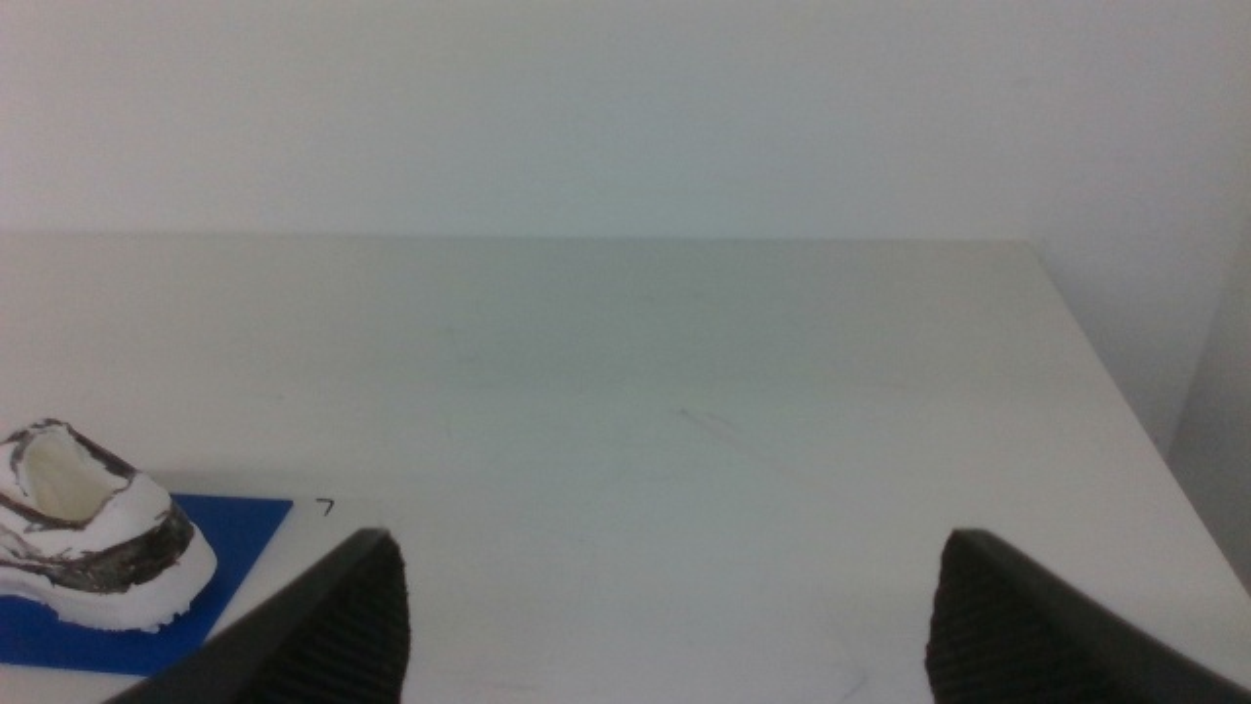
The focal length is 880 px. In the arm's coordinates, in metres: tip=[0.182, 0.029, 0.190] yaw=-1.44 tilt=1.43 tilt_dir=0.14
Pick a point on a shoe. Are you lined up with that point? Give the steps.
Shoe: pixel (106, 554)
Where the gripper would land if lowered vertically: below the picture
Offset right in the picture ≈ -0.213 m
Offset up in the picture ≈ 0.170 m
Picture right, in the arm's axes = (cos(yaw), sin(yaw)) = (cos(-1.44), sin(-1.44)) = (0.130, -0.991)
Picture up, in the arm's axes = (-sin(yaw), cos(yaw)) = (0.991, 0.130)
Move = offset right × picture right + offset up × picture up = -0.213 × (0.130, -0.991) + 0.170 × (0.991, 0.130) = (0.141, 0.233) m
Target = tip + move = (0.182, 0.029) + (0.141, 0.233) = (0.323, 0.262) m
Length of the move = √(0.141² + 0.233²) = 0.272 m
Lined up (within 0.02 m)? 0.272 ≥ 0.02, so no
